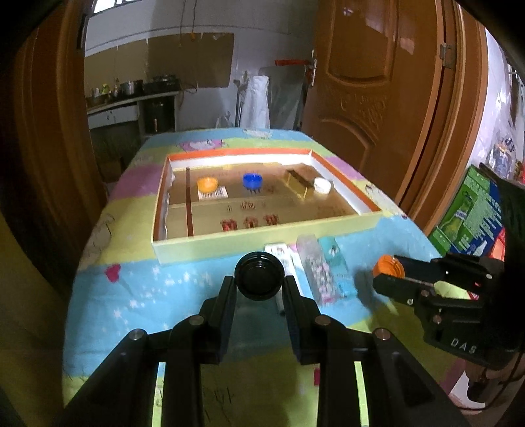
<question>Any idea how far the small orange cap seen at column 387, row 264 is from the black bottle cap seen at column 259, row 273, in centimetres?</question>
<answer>I get 12.2 centimetres.</answer>
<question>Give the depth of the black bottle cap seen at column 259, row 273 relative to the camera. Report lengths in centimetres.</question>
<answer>About 11.9 centimetres from the camera.</answer>
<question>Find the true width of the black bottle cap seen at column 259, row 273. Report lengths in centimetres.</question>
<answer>Maybe 2.9 centimetres.</answer>
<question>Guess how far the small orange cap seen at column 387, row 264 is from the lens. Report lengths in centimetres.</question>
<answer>Roughly 15.6 centimetres from the viewpoint.</answer>
